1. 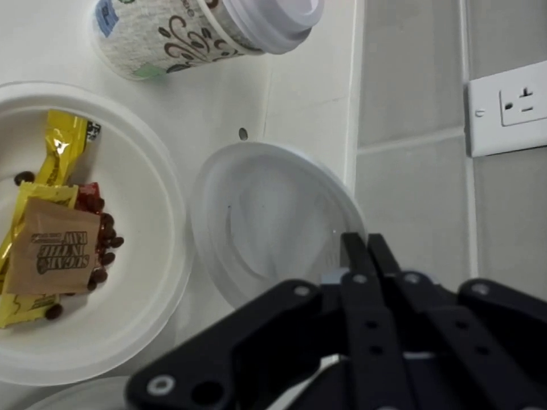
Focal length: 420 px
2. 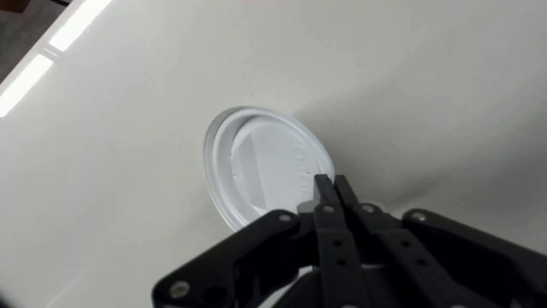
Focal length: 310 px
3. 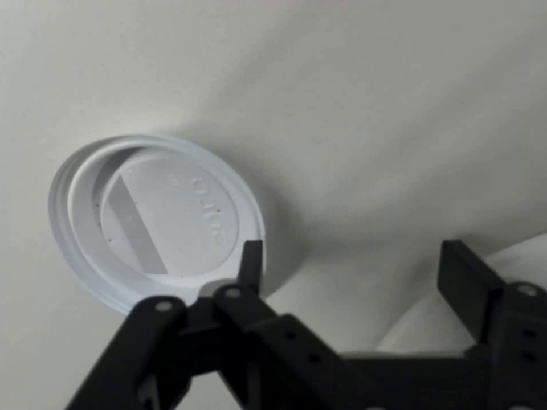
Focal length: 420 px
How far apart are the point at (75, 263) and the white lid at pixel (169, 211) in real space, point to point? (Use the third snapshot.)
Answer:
My estimate is 2.4 inches.
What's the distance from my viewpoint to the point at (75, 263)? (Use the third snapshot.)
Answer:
That's 8.2 inches.
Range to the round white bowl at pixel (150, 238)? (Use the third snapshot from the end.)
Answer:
Estimated at 11.3 inches.
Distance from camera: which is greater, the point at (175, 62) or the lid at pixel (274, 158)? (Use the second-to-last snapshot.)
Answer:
The point at (175, 62) is farther.
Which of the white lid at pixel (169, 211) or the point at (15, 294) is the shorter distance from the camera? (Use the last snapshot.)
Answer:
The white lid at pixel (169, 211) sits closer.
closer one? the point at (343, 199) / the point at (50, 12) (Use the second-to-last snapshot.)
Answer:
The point at (343, 199) is the nearer one.
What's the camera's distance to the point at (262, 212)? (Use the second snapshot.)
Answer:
Its depth is about 8.2 inches.
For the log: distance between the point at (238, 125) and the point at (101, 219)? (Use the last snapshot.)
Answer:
Around 3.3 inches, point to point.
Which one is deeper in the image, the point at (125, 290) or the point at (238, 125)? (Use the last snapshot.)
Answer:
The point at (125, 290).
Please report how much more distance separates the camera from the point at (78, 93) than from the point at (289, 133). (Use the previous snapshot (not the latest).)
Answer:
My estimate is 2.5 inches.
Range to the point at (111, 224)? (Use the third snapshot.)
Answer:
It's roughly 7.7 inches from the lens.
